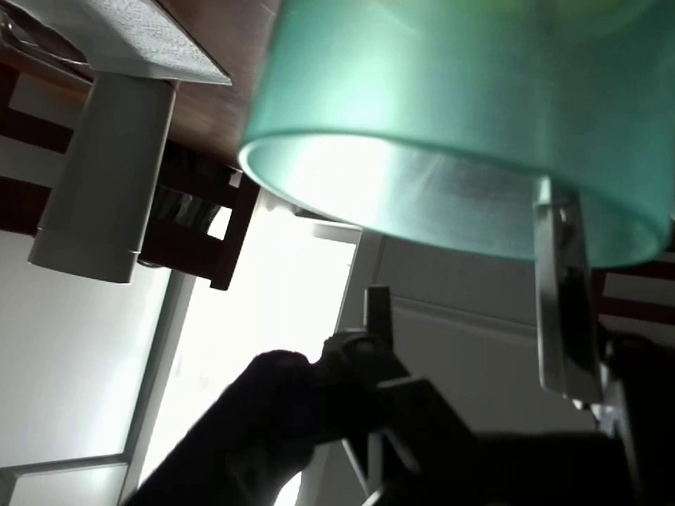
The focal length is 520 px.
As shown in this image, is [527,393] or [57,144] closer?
[57,144]

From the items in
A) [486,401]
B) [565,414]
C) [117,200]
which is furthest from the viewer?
[486,401]

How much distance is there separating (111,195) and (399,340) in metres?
1.193

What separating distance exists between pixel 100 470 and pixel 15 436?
384 mm

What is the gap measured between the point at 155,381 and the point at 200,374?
170 millimetres

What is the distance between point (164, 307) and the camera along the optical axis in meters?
2.132

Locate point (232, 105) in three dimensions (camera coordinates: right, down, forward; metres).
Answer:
(-0.109, -0.154, 0.550)

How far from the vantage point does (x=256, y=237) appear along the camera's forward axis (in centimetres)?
202.6

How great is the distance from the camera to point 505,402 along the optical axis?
1.345 m

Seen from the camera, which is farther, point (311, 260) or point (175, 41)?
point (311, 260)

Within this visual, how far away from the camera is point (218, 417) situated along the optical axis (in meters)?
0.098

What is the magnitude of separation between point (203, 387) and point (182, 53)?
1.918 m

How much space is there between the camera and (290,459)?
11.7 cm

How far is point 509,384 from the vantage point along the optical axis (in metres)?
1.348

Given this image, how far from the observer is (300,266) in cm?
197.5

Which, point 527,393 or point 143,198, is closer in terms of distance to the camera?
point 143,198

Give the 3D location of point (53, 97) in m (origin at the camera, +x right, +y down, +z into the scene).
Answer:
(-0.408, -0.225, 0.779)

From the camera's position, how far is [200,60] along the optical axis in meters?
0.445

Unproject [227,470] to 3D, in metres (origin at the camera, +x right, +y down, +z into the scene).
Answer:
(-0.018, 0.036, 0.085)

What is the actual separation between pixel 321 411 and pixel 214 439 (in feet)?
0.098

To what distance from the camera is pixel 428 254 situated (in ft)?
5.138

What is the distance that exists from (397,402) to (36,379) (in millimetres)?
2078

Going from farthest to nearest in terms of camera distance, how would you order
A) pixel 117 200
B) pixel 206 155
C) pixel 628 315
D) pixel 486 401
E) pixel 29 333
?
pixel 29 333, pixel 486 401, pixel 628 315, pixel 206 155, pixel 117 200
